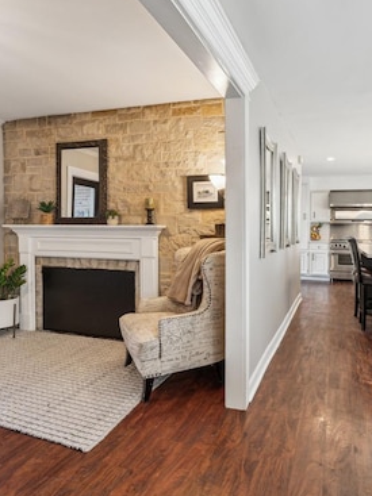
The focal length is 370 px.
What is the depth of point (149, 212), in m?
3.787
